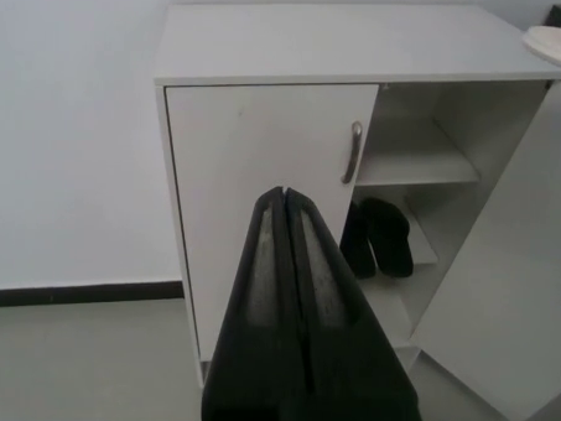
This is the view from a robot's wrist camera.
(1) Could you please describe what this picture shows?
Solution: A dark gripper points towards a white cabinet with one door closed and the other open, showing shelves with a pair of black slippers inside.
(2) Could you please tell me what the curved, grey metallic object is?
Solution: A door handle
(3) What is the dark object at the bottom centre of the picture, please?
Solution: The gripper
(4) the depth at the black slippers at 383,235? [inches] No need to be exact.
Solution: 35in.
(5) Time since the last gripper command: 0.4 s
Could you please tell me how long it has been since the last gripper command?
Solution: 0.4 s
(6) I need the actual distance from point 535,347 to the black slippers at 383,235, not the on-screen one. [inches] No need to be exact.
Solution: 13in.
